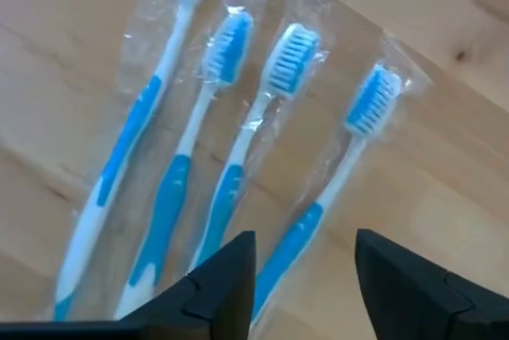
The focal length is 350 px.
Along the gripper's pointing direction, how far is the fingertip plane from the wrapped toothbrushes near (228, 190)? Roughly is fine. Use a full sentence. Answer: In the pointing direction, the distance still to close between the jaws and the wrapped toothbrushes near (228, 190) is 2 inches.
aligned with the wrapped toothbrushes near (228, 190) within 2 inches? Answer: Yep.
